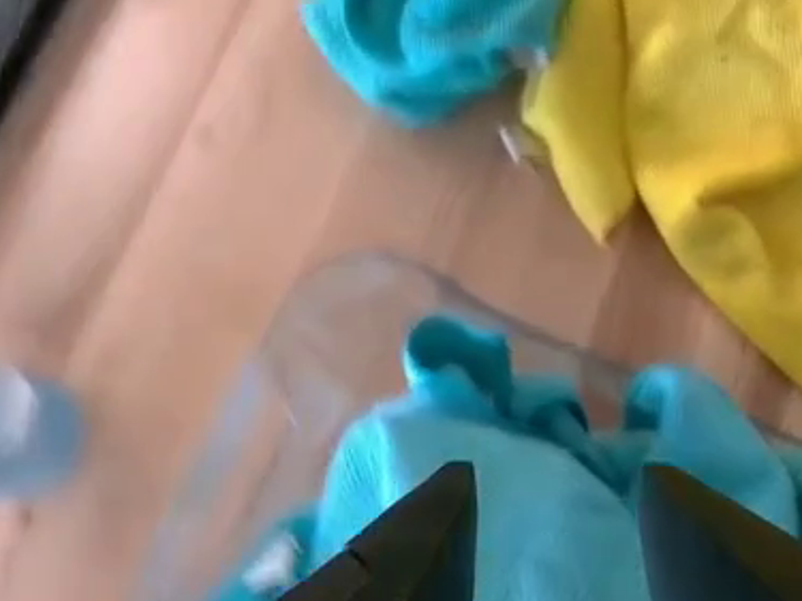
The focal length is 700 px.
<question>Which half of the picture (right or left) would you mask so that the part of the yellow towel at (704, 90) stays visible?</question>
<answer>left</answer>
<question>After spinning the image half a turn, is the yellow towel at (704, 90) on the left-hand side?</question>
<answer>yes</answer>
